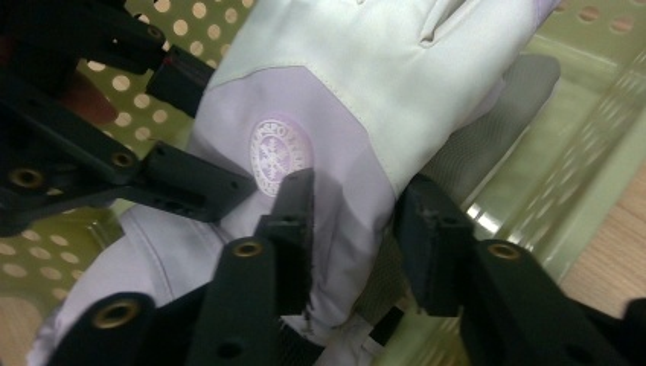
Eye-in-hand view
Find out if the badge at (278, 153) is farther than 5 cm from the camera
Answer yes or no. yes
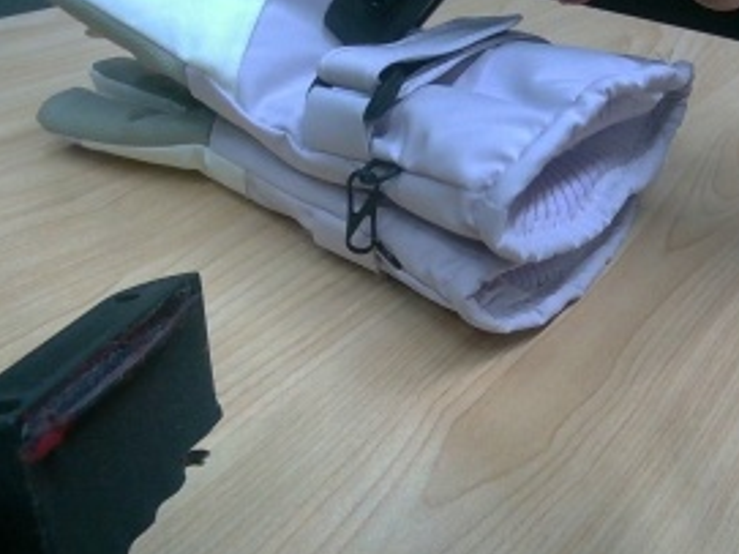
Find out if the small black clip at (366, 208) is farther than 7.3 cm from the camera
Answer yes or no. yes
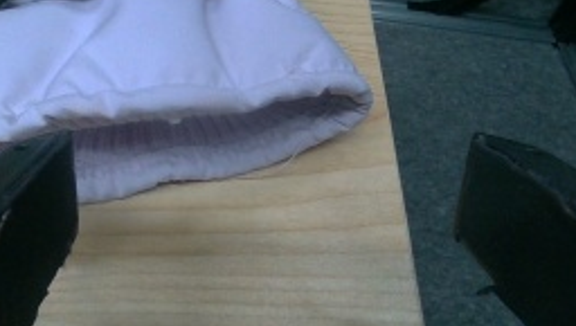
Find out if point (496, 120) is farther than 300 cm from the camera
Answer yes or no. no
